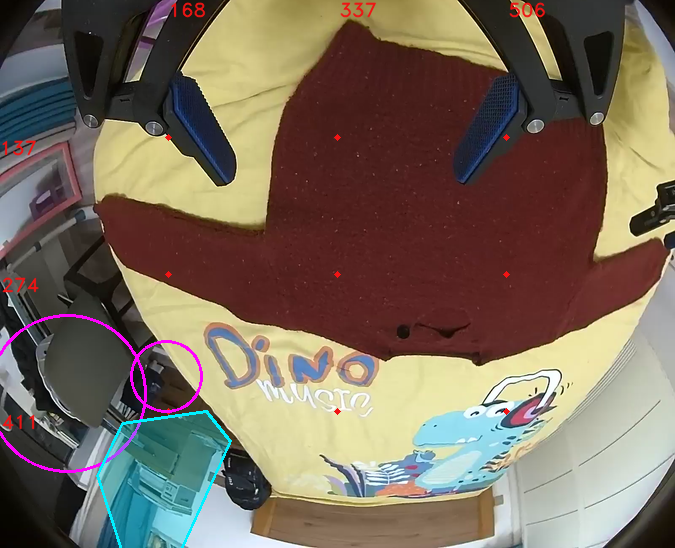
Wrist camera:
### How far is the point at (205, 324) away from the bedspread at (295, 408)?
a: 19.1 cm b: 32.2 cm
b

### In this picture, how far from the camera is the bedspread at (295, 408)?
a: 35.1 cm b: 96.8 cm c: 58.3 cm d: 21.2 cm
c

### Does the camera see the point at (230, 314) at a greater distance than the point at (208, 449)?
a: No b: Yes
a

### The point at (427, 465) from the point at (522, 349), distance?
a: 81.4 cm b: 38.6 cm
a

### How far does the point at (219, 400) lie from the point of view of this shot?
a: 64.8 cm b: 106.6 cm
a

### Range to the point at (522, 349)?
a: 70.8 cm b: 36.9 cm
b

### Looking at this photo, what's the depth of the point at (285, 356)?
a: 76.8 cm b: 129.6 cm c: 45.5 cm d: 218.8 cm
c

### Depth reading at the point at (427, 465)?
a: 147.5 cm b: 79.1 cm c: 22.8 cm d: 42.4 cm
b

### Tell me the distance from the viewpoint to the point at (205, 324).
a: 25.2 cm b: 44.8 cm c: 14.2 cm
b

